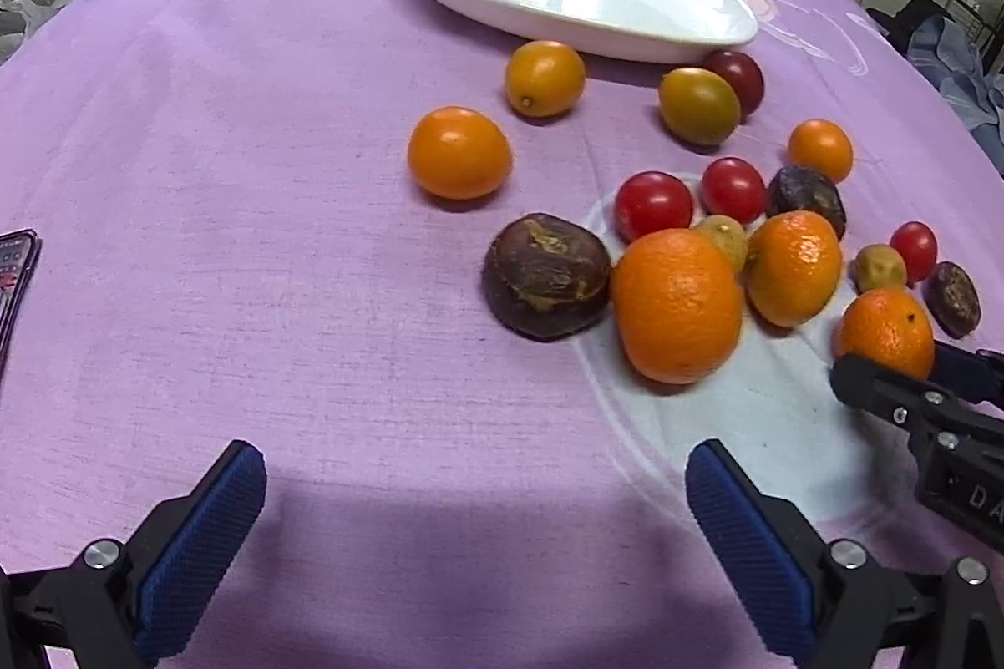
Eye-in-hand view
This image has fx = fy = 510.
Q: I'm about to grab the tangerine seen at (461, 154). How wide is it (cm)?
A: 3.7 cm
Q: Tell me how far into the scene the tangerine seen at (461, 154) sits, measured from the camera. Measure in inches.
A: 6.7 in
